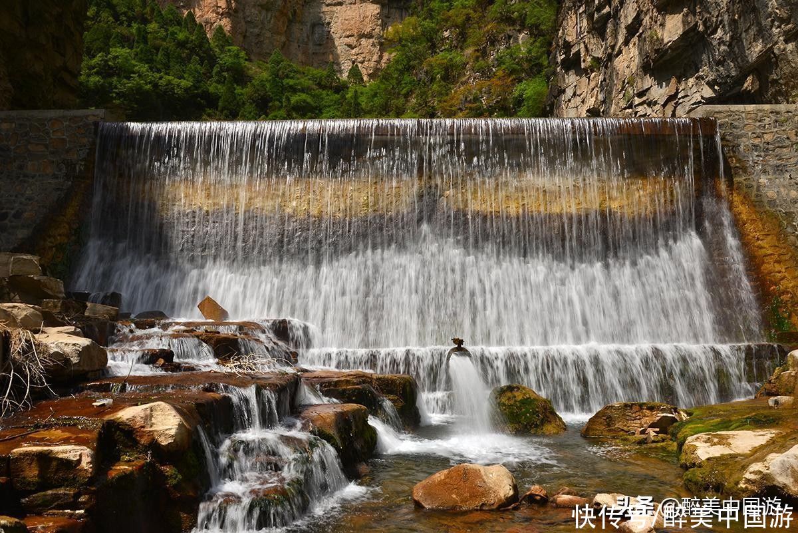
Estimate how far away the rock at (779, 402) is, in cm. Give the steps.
Opposite edges: (768, 402), (794, 400)
True size ~ 32.5 cm
Size in the image = sqrt((794 - 768)**2 + (402 - 400)**2) = 26 px
Focal length ~ 620 px
Depth = focal length * true size / size in the image = 620 * 32.5 / 26 = 775.0 cm
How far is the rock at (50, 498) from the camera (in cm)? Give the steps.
Opposite edges: (20, 503), (80, 495)
True size ~ 37.6 cm
Size in the image = sqrt((80 - 20)**2 + (503 - 495)**2) = 61 px
Depth = focal length * true size / size in the image = 620 * 37.6 / 61 = 382.2 cm
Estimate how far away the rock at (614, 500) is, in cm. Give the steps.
Opposite edges: (592, 500), (636, 499)
True size ~ 36.2 cm
Size in the image = sqrt((636 - 592)**2 + (500 - 499)**2) = 44 px
Depth = focal length * true size / size in the image = 620 * 36.2 / 44 = 510.1 cm
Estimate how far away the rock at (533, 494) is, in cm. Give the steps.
Opposite edges: (521, 497), (549, 497)
True size ~ 25.0 cm
Size in the image = 549 - 521 = 28 px
Depth = focal length * true size / size in the image = 620 * 25.0 / 28 = 553.6 cm
